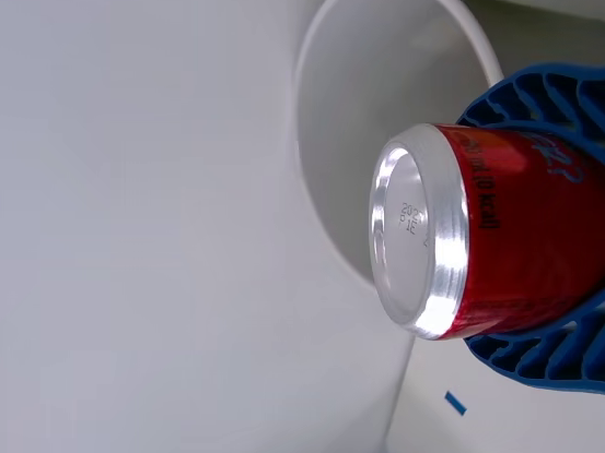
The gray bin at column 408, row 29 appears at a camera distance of 322 millimetres.
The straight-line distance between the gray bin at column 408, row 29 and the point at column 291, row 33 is 89 millimetres.
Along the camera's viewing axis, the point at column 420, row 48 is 344 millimetres out.
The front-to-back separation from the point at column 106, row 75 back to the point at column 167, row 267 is 93 millimetres.
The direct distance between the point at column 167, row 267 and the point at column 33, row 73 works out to 177 millimetres.
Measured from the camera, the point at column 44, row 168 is 296 millimetres away.
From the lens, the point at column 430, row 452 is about 687 millimetres away.
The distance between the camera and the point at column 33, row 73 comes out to 267 millimetres.
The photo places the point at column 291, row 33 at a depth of 328 millimetres.
